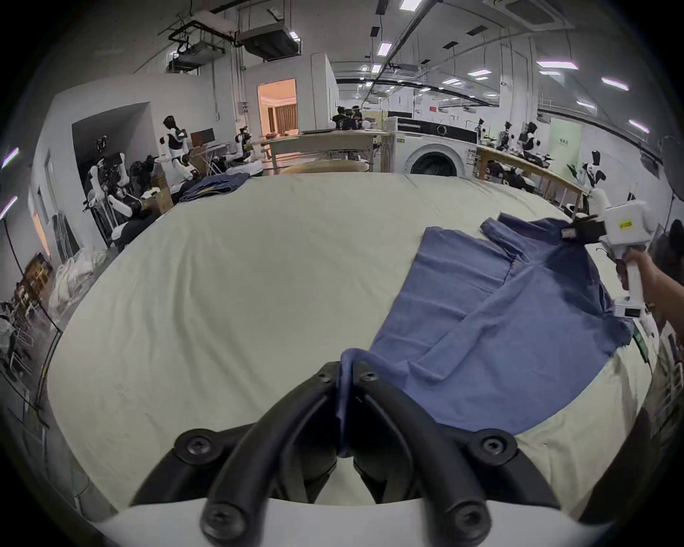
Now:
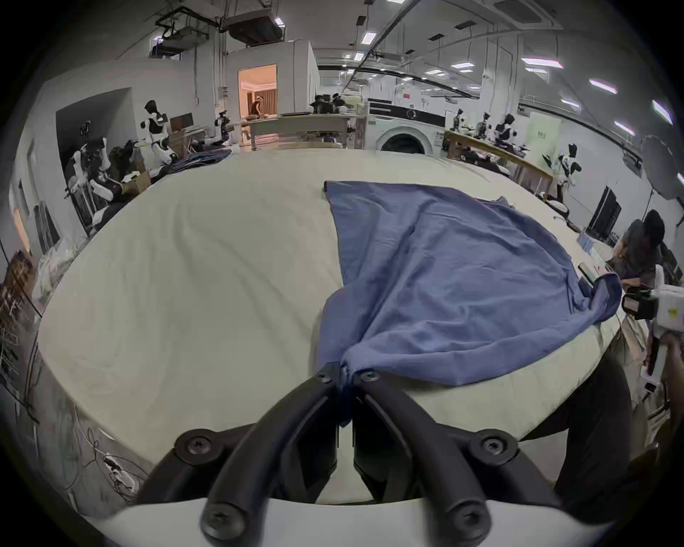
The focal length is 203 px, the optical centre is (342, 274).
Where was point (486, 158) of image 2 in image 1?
[511, 170]
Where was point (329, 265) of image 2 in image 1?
hidden
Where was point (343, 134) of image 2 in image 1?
[368, 151]
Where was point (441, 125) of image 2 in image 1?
[473, 141]
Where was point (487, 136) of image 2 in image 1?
[510, 146]
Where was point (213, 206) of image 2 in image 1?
[222, 267]
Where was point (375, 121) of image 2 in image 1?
[404, 138]
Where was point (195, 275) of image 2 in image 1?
[204, 396]
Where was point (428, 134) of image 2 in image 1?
[460, 152]
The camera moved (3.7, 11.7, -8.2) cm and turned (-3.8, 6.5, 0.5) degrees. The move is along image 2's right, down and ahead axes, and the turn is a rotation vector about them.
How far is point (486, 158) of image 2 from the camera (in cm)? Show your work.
Same point in image 1: (511, 170)
Lens distortion: too large to triangulate
Depth by eye ≈ 310.1 cm
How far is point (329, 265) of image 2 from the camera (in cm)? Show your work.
Same point in image 1: hidden, so can't triangulate
Depth by eye ≈ 25.4 cm
